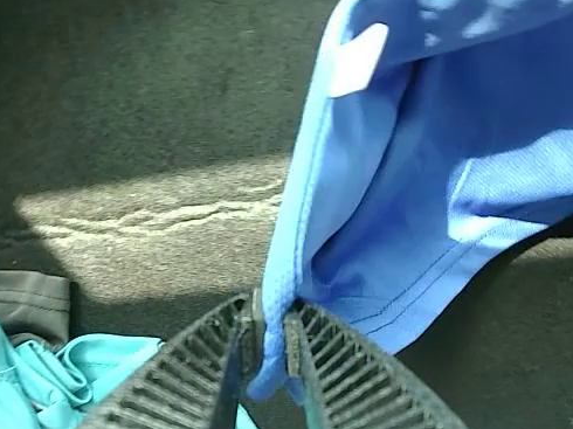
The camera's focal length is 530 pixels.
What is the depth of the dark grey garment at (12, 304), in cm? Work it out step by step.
Actual span ≈ 3.4 cm
Edge pixels: (7, 333), (20, 270)
Span in the image = √((20 - 7)² + (333 - 270)²) = 64 px
Depth = focal length × actual span / span in the image = 530 × 3.4 / 64 = 28.2 cm
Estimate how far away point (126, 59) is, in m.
0.29
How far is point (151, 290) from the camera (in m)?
0.29
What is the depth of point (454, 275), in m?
0.22
